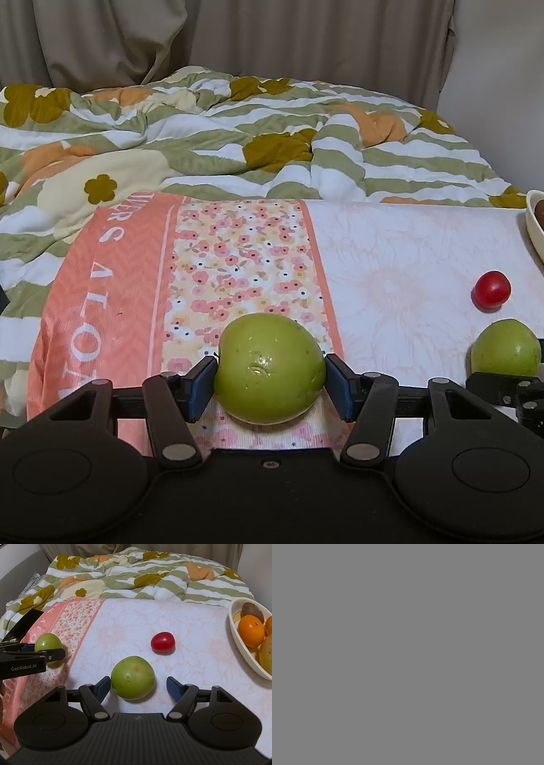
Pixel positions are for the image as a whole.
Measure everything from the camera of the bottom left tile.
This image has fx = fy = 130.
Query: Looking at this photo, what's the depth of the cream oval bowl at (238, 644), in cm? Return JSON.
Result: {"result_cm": 15.4}
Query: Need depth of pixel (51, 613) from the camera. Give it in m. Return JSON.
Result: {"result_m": 0.273}
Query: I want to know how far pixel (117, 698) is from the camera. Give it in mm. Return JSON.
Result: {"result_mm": 160}
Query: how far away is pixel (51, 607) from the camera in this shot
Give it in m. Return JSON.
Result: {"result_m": 0.293}
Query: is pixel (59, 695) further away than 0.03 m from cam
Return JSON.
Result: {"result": true}
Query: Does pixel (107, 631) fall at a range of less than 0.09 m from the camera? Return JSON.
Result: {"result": false}
